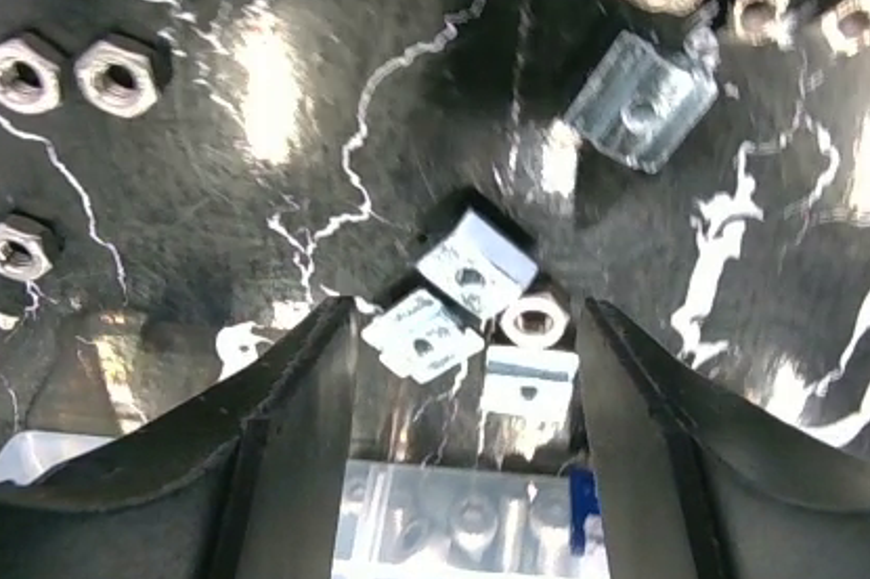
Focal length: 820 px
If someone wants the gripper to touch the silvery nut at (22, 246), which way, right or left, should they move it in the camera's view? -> left
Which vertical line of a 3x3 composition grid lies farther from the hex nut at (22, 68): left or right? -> right
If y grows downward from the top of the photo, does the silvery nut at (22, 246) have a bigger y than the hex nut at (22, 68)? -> yes
